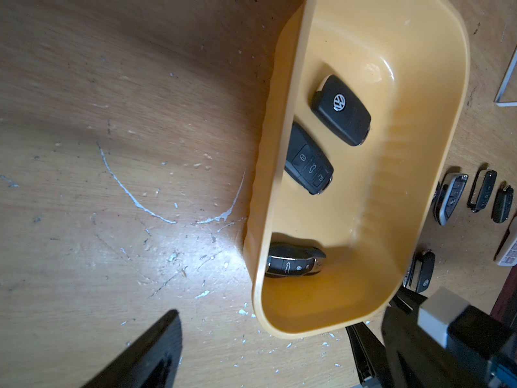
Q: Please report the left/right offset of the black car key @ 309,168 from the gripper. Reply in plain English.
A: The left-right offset of the black car key @ 309,168 with respect to the end effector is 27 mm to the right.
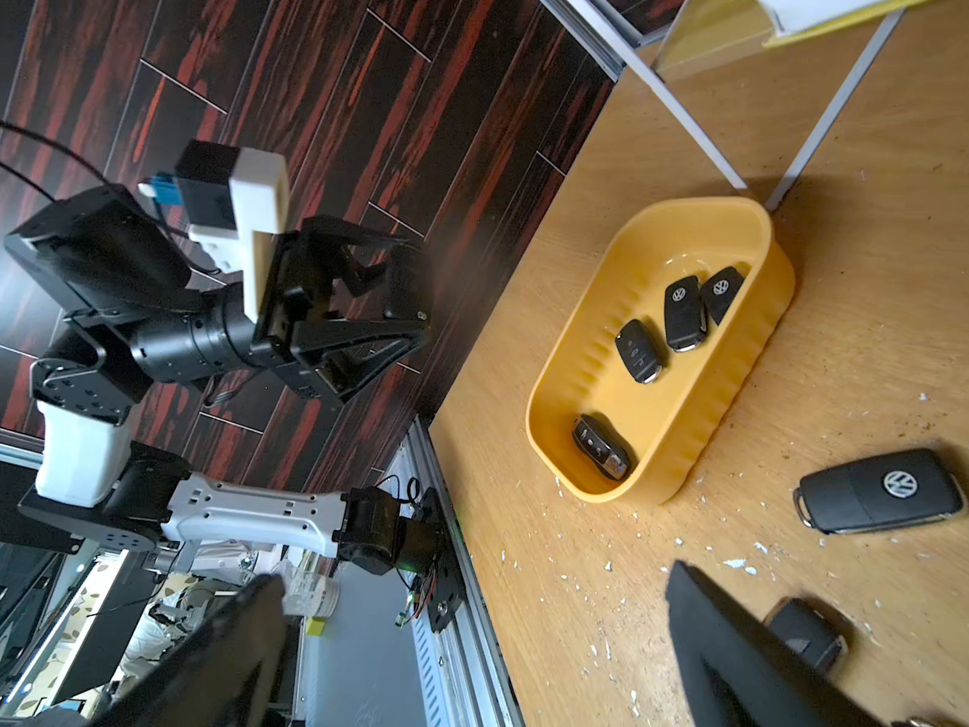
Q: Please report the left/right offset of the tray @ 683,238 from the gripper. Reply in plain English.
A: The left-right offset of the tray @ 683,238 with respect to the end effector is 202 mm to the right.
